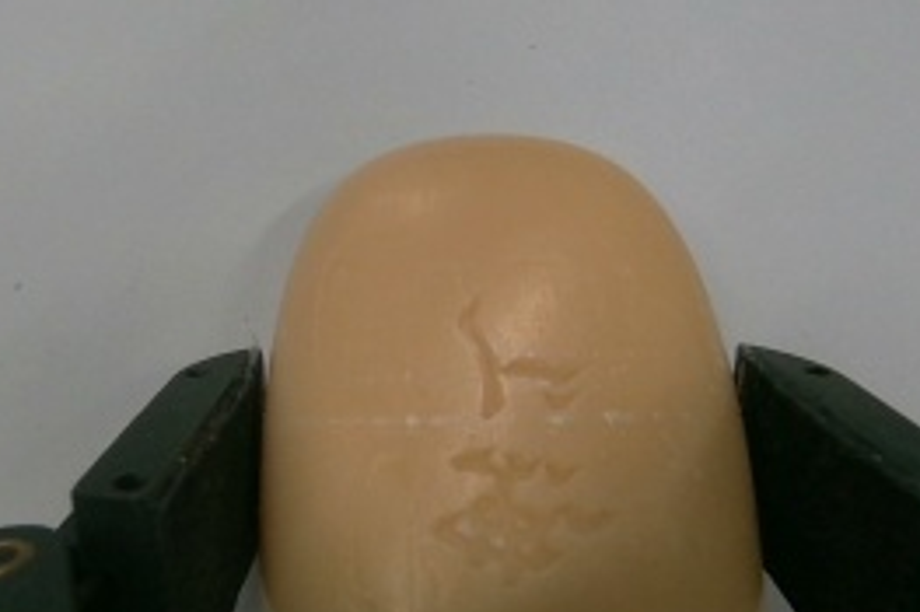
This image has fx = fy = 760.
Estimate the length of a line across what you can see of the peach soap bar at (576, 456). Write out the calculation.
Actual size ≈ 5.0 cm
Opposite edges: (267, 456), (743, 456)
Size in the image = 743 − 267 = 476 px
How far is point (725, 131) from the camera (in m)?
0.126
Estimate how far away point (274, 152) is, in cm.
12.5
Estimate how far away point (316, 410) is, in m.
0.077
